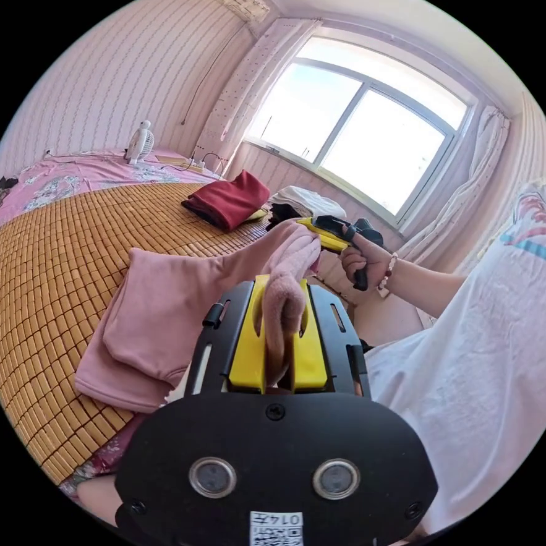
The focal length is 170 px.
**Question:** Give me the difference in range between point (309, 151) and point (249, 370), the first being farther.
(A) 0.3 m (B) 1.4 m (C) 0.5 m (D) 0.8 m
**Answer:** (B) 1.4 m

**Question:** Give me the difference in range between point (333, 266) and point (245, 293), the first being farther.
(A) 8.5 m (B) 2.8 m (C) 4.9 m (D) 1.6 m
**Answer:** (D) 1.6 m

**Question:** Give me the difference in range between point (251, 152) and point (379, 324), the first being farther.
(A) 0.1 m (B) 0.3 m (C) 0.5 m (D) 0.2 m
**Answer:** (C) 0.5 m

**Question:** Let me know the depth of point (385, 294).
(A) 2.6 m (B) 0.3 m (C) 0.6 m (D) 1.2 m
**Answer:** (D) 1.2 m

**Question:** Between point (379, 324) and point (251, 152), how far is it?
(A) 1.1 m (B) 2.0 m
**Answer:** (B) 2.0 m

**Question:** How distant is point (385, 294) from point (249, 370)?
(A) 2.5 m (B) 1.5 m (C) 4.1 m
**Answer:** (B) 1.5 m

